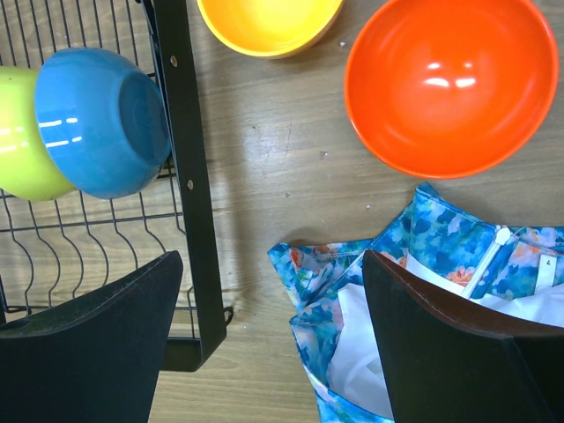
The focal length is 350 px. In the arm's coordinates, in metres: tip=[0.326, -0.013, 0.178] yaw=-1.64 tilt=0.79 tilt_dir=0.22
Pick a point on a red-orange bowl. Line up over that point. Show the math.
Red-orange bowl: pixel (451, 79)
Where the gripper would land: (329, 213)
Offset right in the picture ≈ 0.086 m
Offset up in the picture ≈ 0.093 m
Picture right, in the arm's axes = (cos(yaw), sin(yaw)) = (cos(-1.64), sin(-1.64)) = (-0.069, -0.998)
Picture up, in the arm's axes = (-sin(yaw), cos(yaw)) = (0.998, -0.069)
Move = offset right × picture right + offset up × picture up = 0.086 × (-0.069, -0.998) + 0.093 × (0.998, -0.069) = (0.087, -0.092) m
Goal = tip + move = (0.326, -0.013) + (0.087, -0.092) = (0.413, -0.105) m
Length of the move = √(0.087² + (-0.092)²) = 0.127 m
Lined up to begin with (within 0.02 m)? 0.127 ≥ 0.02, so no
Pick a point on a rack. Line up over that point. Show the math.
Rack: pixel (57, 242)
Where the gripper would land: (329, 213)
Offset right in the picture ≈ -0.310 m
Offset up in the picture ≈ -0.039 m
Picture right, in the arm's axes = (cos(yaw), sin(yaw)) = (cos(-1.64), sin(-1.64)) = (-0.069, -0.998)
Picture up, in the arm's axes = (-sin(yaw), cos(yaw)) = (0.998, -0.069)
Move = offset right × picture right + offset up × picture up = -0.310 × (-0.069, -0.998) + (-0.039) × (0.998, -0.069) = (-0.018, 0.312) m
Goal = tip + move = (0.326, -0.013) + (-0.018, 0.312) = (0.308, 0.299) m
Length of the move = √((-0.018)² + 0.312²) = 0.313 m
Lined up to begin with (within 0.02 m)? 0.313 ≥ 0.02, so no
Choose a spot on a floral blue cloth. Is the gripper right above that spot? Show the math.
Floral blue cloth: pixel (435, 233)
Where the gripper would land: (329, 213)
Offset right in the picture ≈ 0.082 m
Offset up in the picture ≈ -0.007 m
Picture right, in the arm's axes = (cos(yaw), sin(yaw)) = (cos(-1.64), sin(-1.64)) = (-0.069, -0.998)
Picture up, in the arm's axes = (-sin(yaw), cos(yaw)) = (0.998, -0.069)
Move = offset right × picture right + offset up × picture up = 0.082 × (-0.069, -0.998) + (-0.007) × (0.998, -0.069) = (-0.013, -0.081) m
Goal = tip + move = (0.326, -0.013) + (-0.013, -0.081) = (0.313, -0.094) m
Length of the move = √((-0.013)² + (-0.081)²) = 0.082 m
Lined up (within 0.02 m)? 0.082 ≥ 0.02, so no
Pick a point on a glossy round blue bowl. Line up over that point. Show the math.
Glossy round blue bowl: pixel (100, 116)
Where the gripper would land: (329, 213)
Offset right in the picture ≈ -0.135 m
Offset up in the picture ≈ 0.076 m
Picture right, in the arm's axes = (cos(yaw), sin(yaw)) = (cos(-1.64), sin(-1.64)) = (-0.069, -0.998)
Picture up, in the arm's axes = (-sin(yaw), cos(yaw)) = (0.998, -0.069)
Move = offset right × picture right + offset up × picture up = -0.135 × (-0.069, -0.998) + 0.076 × (0.998, -0.069) = (0.085, 0.129) m
Goal = tip + move = (0.326, -0.013) + (0.085, 0.129) = (0.411, 0.116) m
Length of the move = √(0.085² + 0.129²) = 0.154 m
Lined up to begin with (within 0.02 m)? 0.154 ≥ 0.02, so no
